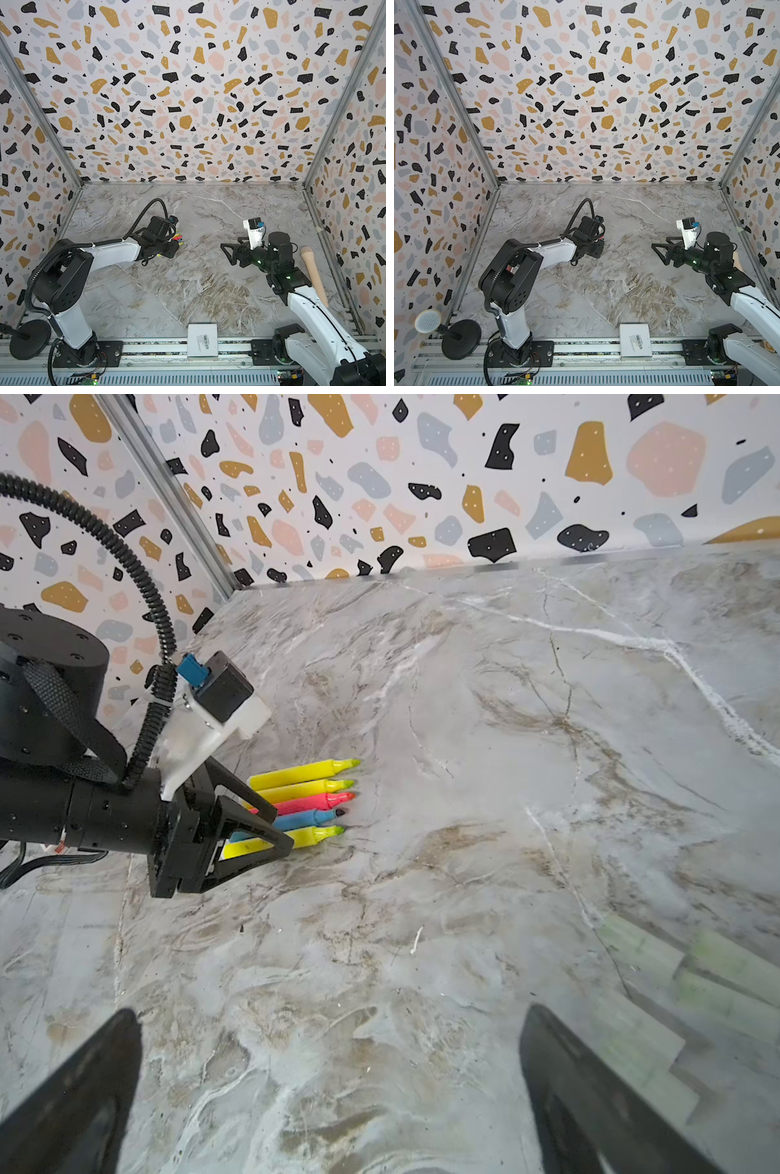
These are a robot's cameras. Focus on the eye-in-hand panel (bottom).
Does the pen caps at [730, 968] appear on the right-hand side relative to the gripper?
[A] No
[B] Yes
[B] Yes
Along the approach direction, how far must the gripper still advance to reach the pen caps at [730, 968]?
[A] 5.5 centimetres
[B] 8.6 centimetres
[B] 8.6 centimetres
